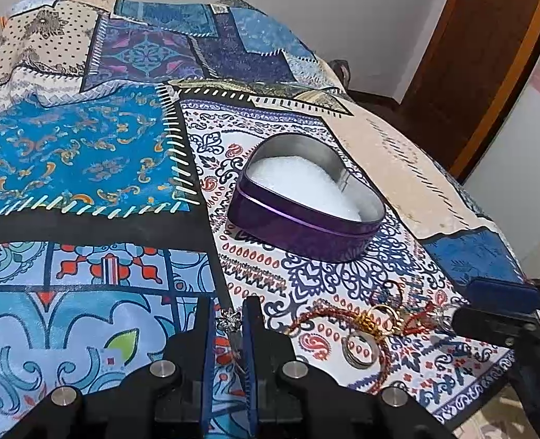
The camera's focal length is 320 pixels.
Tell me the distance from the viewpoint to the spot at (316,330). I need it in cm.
16.5 cm
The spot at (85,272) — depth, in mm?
141 mm
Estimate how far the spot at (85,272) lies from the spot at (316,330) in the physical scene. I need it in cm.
12.5 cm
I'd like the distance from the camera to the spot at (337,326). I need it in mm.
170 mm
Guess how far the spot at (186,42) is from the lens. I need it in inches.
22.4 in
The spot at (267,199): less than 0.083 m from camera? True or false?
false
